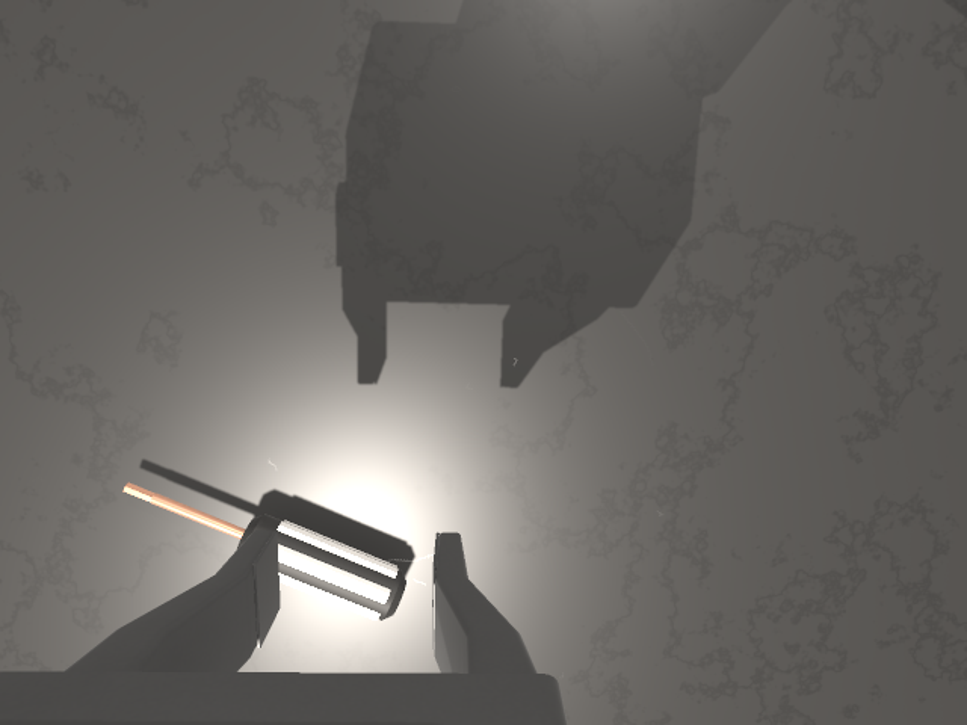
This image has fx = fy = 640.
[request] lateral delta fingertips to the screwdriver
a: right by 26 millimeters
b: left by 26 millimeters
[reply] b
[request] How far sideways, vertically and forward or back is point (x=911, y=262) from the tool tip?
a: right by 187 millimeters; down by 73 millimeters; forward by 77 millimeters
b: left by 187 millimeters; up by 73 millimeters; forward by 77 millimeters
c: right by 187 millimeters; up by 73 millimeters; forward by 77 millimeters
d: left by 187 millimeters; down by 73 millimeters; forward by 77 millimeters
[reply] c
[request] From the fingertips, how far forward (along the gripper axis) is the screwdriver?
a: 15 millimeters
b: 29 millimeters
c: 56 millimeters
d: 8 millimeters
[reply] c
[request] How deep is point (x=803, y=650) relative to the fingertips, in the gripper's pointing direction?
a: 31 millimeters
b: 47 millimeters
c: 72 millimeters
[reply] c
[request] In gripper-forward terms, how far away is point (x=121, y=589) from the tips?
a: 44 millimeters
b: 211 millimeters
c: 74 millimeters
d: 125 millimeters
[reply] c
[request] Left of the end effector or right of it, where's point (x=803, y=650)?
a: right
b: left
[reply] a
